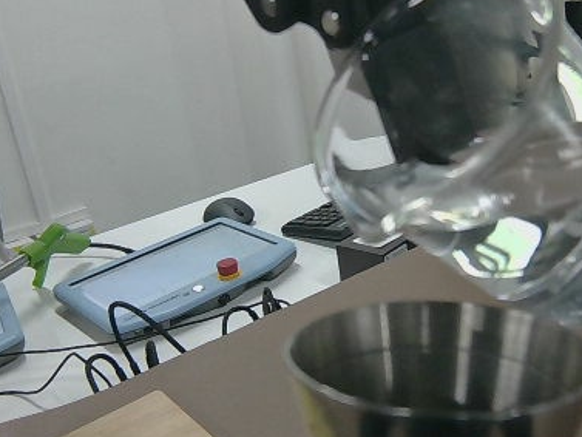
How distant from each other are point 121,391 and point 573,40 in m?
0.580

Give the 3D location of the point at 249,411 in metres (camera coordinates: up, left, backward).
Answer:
(-0.154, 0.033, -0.582)

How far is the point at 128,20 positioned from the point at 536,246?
8.570ft

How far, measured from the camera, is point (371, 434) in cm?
10.3

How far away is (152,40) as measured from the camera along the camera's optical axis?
264.5 centimetres

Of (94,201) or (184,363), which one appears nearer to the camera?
(184,363)

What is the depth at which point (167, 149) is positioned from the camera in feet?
9.069

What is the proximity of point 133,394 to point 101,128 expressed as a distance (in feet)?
6.884

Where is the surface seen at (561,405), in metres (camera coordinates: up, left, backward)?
(-0.028, -0.040, -0.104)

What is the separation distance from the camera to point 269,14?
0.164m

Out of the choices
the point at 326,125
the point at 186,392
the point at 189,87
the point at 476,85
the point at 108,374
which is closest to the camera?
the point at 476,85

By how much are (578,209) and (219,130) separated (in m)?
2.779

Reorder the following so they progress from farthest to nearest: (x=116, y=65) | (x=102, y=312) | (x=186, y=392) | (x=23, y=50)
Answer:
(x=116, y=65), (x=23, y=50), (x=102, y=312), (x=186, y=392)

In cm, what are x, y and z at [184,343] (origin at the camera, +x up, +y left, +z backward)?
(-15.3, 12.9, -89.7)

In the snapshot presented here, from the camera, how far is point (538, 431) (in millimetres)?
101

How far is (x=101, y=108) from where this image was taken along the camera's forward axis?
8.515 feet

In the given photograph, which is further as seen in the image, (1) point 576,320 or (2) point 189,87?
(2) point 189,87

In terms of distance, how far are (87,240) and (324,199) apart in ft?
1.364

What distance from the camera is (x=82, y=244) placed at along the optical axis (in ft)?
3.906

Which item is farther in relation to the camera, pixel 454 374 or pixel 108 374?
pixel 108 374

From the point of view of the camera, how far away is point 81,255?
123.3cm

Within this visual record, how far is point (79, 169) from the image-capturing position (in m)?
2.594
